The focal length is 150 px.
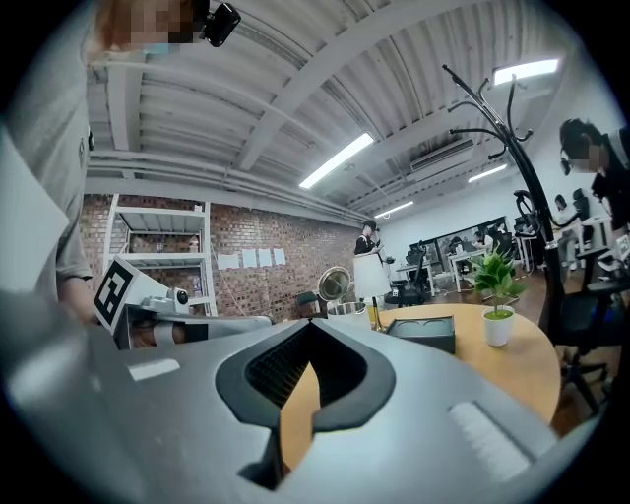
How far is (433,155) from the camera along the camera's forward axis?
216.7cm

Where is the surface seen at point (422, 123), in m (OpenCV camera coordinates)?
(1.682, -1.878, 1.581)

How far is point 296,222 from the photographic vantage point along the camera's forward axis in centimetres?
318.9

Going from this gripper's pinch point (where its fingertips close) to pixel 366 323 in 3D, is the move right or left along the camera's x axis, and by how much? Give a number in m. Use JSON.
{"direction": "right", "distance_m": 0.170}

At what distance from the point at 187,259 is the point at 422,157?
4094 mm

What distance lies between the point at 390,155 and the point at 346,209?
178.6 cm

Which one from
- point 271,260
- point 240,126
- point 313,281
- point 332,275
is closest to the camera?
point 332,275

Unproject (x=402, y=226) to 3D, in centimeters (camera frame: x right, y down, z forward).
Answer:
(311.0, -65.5, 474.9)

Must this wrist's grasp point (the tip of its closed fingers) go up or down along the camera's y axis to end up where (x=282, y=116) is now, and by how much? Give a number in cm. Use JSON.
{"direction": "up", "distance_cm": 141.1}

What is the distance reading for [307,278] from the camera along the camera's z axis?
2999 millimetres

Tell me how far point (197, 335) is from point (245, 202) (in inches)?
105.09

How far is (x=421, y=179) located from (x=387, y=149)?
168.7 centimetres

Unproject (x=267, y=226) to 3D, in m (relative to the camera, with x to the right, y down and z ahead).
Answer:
(-0.839, -0.340, 2.629)

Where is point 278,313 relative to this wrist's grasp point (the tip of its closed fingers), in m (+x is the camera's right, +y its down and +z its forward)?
(-0.581, 1.081, 2.212)

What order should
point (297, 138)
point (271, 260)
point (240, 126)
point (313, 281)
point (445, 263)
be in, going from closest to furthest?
1. point (240, 126)
2. point (297, 138)
3. point (271, 260)
4. point (313, 281)
5. point (445, 263)

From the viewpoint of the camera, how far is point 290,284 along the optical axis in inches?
105.02

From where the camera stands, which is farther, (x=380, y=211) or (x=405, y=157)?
(x=380, y=211)

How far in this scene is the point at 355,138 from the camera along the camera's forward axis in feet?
4.640

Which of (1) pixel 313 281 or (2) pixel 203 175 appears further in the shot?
(1) pixel 313 281

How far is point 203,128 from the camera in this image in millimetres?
1300

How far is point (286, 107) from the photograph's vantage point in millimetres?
1184

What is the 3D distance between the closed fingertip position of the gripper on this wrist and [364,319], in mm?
382

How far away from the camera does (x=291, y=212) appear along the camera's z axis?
3126 millimetres

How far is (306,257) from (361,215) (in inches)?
93.67

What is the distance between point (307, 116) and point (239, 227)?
74.65 inches

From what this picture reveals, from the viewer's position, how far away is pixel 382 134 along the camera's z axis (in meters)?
1.990

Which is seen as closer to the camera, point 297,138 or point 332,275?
point 332,275
